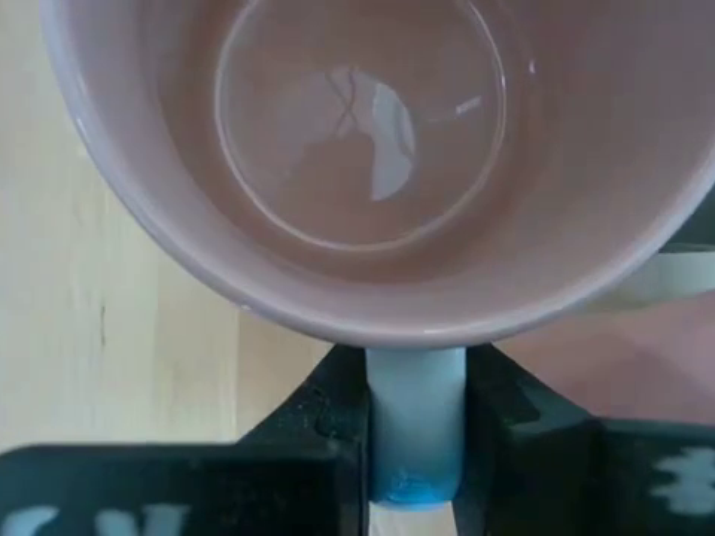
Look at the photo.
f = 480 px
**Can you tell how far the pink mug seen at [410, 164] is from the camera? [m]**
0.138 meters

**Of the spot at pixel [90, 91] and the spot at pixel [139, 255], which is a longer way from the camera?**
The spot at pixel [139, 255]

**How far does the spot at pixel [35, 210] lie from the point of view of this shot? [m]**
0.258 meters

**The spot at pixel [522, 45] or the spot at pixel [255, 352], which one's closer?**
The spot at pixel [522, 45]

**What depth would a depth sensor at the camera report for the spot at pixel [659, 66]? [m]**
0.091 meters

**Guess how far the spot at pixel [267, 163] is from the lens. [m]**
0.135 meters

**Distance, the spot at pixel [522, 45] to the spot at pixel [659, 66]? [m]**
0.046 meters

